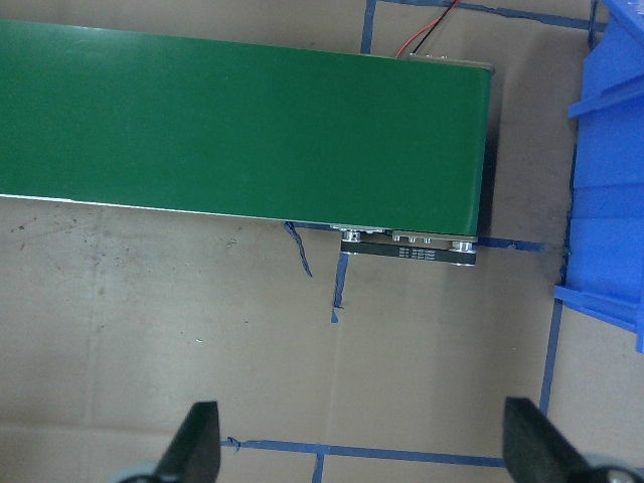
Please identify which of the point at 422,183 and the point at 537,184 is nearest the camera.

the point at 422,183

What's the range from the camera to the point at 149,394?

~19.2in

Compute the depth of the point at 0,259 in camera coordinates.

~18.7in

What's the distance from my viewpoint to the point at 341,25?

~18.8in

